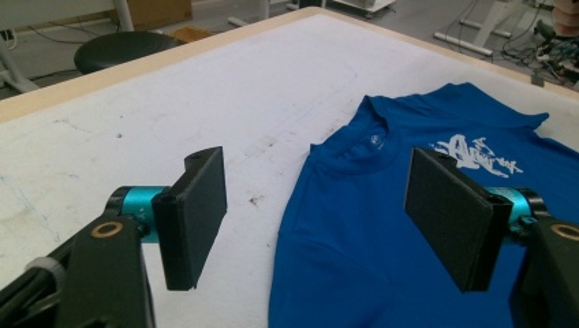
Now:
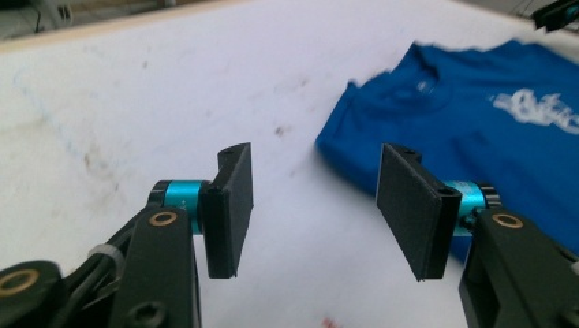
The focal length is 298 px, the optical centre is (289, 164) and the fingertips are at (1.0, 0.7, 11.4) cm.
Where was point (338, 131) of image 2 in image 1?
[305, 195]
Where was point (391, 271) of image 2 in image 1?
out of view
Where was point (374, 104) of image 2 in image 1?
[335, 164]
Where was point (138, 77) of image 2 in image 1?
[114, 151]
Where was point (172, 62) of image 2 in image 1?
[146, 130]
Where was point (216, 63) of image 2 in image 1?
[188, 128]
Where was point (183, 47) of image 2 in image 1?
[154, 110]
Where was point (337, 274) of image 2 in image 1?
out of view
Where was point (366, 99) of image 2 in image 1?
[327, 158]
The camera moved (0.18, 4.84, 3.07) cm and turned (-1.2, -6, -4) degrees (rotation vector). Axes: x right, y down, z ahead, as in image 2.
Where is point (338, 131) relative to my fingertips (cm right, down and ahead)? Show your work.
In image 1: (305, 195)
Lens distortion: small
Corrected for the turn = (305, 195) rotated by (1.2, 6, 4) degrees = (334, 191)
Shift in y = 191 - 131 = 60 px
Pixels from centre = 191 - 164 = 27 px
Depth = (focal length * move down - pixels from centre * move ahead) / shift = (298 * 4.84 - 27 * 3.07) / 60 = (1442.32 - 82.89) / 60 = 1359.43 / 60 = 22.7 cm
Right of the camera = (x - centre x) * depth / focal length = (338 - 289) * 22.7 / 298 = 3.7 cm
Down from the camera = (y - centre y) * depth / focal length = (131 - 164) * 22.7 / 298 = -2.5 cm
Offset = (right, down, depth) - fingertips = (3.7, -2.5, 22.7) - (1.0, 0.7, 11.4) = (2.7, -3.2, 11.3) cm
Between the fingers? no
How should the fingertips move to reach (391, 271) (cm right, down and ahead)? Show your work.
In image 1: out of view, so can't triangulate
Estimated depth: about 15.2 cm
Right of the camera = (x - centre x) * depth / focal length = (391 - 289) * 15.2 / 298 = 5.2 cm
Down from the camera = (y - centre y) * depth / focal length = (271 - 164) * 15.2 / 298 = 5.5 cm
Offset = (right, down, depth) - fingertips = (5.2, 5.5, 15.2) - (1.0, 0.7, 11.4) = (4.2, 4.8, 3.8) cm
Between the fingers? no
